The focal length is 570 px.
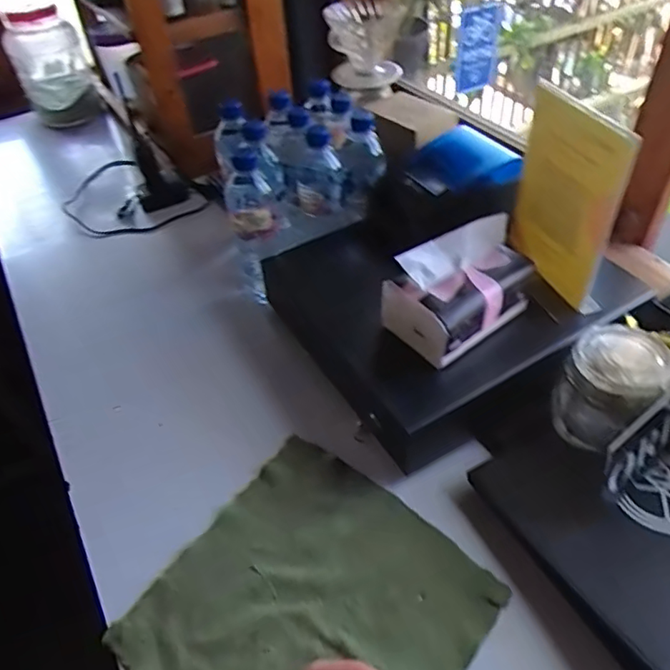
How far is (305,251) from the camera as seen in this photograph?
0.769 metres

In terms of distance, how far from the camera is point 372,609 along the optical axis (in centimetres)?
52.4

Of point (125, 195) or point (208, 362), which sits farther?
point (125, 195)

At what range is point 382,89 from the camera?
0.859 metres

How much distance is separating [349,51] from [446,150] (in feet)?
0.777

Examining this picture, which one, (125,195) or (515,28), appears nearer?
(125,195)

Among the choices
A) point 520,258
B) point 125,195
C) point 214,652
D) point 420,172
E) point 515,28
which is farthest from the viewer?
point 515,28

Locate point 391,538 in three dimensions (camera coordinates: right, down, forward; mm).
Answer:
(56, 201, 566)

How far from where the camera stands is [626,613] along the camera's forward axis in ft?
1.555

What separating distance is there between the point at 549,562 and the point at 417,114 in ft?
2.004

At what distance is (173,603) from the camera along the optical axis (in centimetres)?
53.2

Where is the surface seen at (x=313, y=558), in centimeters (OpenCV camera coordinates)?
(-2.1, 21.8, 56.0)

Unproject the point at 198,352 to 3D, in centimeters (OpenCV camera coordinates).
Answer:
(-19.4, 2.5, 80.9)

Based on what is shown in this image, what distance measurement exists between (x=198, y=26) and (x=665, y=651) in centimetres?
98.4

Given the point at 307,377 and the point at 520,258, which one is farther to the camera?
the point at 307,377

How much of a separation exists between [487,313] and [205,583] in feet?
1.258

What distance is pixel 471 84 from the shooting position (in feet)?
6.804

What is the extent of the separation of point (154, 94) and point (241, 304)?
0.406m

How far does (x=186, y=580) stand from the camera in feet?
1.794

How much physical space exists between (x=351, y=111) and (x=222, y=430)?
500mm

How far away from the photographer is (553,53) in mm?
2478

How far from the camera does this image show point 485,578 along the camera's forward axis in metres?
0.528

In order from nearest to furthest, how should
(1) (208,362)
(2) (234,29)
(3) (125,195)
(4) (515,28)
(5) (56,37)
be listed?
(1) (208,362), (2) (234,29), (3) (125,195), (5) (56,37), (4) (515,28)
